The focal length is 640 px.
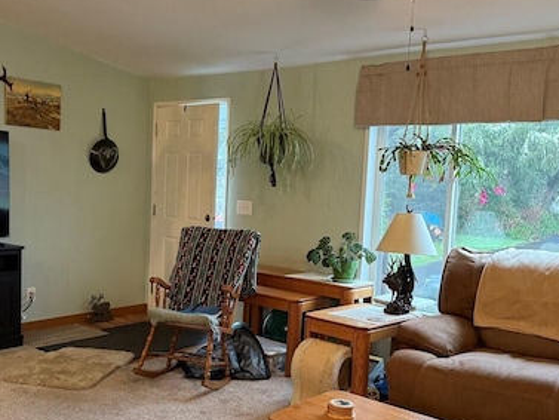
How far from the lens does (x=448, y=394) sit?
10.4 feet

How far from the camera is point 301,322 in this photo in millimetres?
4391

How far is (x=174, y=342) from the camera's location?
4315 mm

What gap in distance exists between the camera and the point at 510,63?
3.99 m

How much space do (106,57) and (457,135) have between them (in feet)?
9.81

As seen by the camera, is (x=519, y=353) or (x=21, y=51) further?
(x=21, y=51)

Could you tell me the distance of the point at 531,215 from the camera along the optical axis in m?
4.11

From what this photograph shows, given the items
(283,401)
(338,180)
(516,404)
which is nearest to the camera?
(516,404)

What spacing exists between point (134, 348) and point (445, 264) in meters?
2.35

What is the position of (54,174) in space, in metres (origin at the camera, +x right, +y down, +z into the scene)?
(-1.90, -0.30, 5.22)

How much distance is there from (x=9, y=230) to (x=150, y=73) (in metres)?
1.95

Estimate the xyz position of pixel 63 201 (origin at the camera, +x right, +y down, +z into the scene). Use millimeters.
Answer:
(-1860, -78, 5308)

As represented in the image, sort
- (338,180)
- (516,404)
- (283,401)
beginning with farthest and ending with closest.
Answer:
1. (338,180)
2. (283,401)
3. (516,404)

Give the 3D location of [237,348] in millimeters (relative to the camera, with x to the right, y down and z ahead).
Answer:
(-290, 955, 4368)

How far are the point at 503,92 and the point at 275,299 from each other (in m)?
1.95

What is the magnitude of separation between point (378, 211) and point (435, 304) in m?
0.76

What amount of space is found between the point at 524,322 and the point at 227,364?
5.95ft

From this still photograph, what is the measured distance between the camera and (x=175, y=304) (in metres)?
4.57

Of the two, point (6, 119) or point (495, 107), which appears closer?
point (495, 107)

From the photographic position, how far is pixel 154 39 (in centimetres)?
477

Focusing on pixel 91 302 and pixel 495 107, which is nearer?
pixel 495 107

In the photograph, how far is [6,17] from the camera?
470cm

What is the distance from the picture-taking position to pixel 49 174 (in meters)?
5.18
